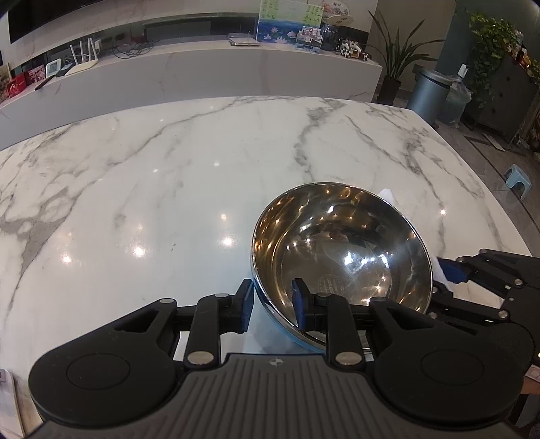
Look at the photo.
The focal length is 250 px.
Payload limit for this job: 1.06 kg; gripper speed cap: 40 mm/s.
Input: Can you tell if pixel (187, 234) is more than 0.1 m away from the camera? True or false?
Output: True
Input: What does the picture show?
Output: A shiny metal bowl, tilted close to a black gripper, over a white marble-patterned surface.
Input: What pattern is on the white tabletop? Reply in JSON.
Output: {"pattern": "marble veining", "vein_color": "grey"}
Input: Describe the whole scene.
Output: A black gripper is in the foreground, with a shiny metal bowl tilted just beyond it. Below and behind them is a wide white surface with grey marble veining. In the background are another countertop with various items on it, some green plants and a grey bin-like container.
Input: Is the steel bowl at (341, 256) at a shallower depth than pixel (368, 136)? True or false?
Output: True
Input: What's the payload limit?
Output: 1.06 kg
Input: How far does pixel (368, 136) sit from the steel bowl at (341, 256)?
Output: About 0.305 m
